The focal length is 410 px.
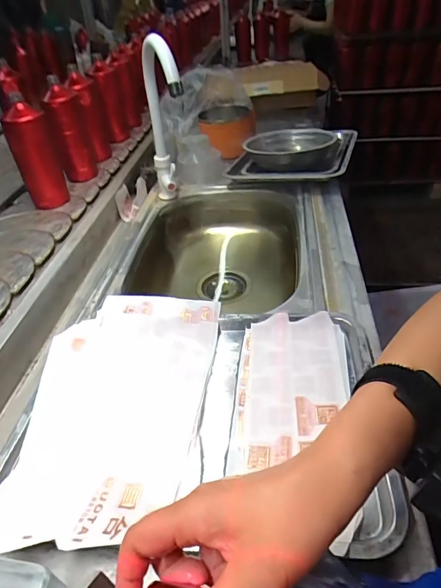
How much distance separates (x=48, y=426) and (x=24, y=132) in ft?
1.967

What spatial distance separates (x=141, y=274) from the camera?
30.14 inches

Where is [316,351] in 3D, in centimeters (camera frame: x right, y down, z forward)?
(11.8, 7.0, 50.4)

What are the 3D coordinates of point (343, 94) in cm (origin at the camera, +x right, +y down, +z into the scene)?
(72.5, -117.5, 241.2)

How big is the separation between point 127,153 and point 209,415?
0.858 metres

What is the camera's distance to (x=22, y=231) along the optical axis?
0.791 metres

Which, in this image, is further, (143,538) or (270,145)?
(270,145)

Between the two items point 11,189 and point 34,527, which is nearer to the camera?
point 34,527

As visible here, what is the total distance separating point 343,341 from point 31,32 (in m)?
2.434

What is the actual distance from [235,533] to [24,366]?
46.1cm

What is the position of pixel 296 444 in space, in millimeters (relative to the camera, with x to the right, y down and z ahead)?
(75, 150, 409)

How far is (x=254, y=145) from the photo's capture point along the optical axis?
0.967 meters

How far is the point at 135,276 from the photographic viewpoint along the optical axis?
2.416ft

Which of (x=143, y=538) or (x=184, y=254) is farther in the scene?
(x=184, y=254)

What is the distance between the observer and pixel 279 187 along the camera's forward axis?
0.883 metres

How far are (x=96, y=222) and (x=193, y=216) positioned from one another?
0.245 m

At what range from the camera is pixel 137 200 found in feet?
3.097

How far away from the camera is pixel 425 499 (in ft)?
0.876

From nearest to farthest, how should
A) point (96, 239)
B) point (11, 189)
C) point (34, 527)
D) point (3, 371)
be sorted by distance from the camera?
1. point (34, 527)
2. point (3, 371)
3. point (96, 239)
4. point (11, 189)

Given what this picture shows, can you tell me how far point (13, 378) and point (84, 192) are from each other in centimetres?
50.1

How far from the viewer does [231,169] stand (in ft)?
3.037

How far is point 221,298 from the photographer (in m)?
0.772

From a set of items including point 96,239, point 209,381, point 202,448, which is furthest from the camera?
point 96,239
